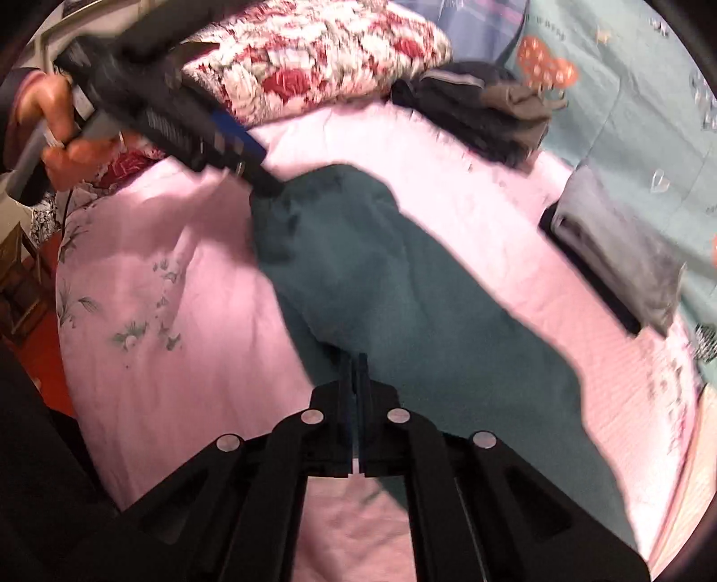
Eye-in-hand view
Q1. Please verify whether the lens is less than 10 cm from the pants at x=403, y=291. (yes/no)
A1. no

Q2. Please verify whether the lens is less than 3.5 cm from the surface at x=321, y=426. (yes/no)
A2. no

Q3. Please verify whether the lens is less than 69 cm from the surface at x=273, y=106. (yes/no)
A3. yes

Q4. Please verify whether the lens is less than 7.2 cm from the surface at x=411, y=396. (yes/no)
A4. no

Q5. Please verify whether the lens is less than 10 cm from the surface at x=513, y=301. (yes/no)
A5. no

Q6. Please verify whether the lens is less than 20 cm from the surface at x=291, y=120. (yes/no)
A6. no

